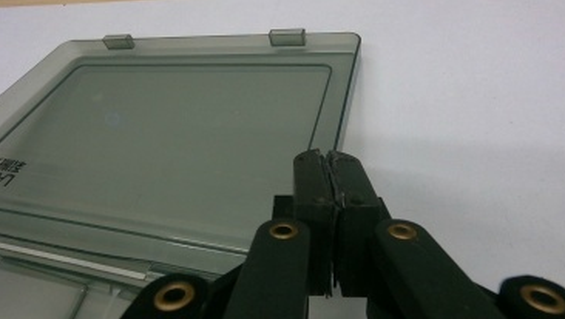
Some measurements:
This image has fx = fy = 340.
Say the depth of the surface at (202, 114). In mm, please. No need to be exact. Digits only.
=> 179
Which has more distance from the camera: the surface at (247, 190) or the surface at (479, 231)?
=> surface at (247, 190)
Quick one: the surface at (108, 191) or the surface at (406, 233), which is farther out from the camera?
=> surface at (108, 191)
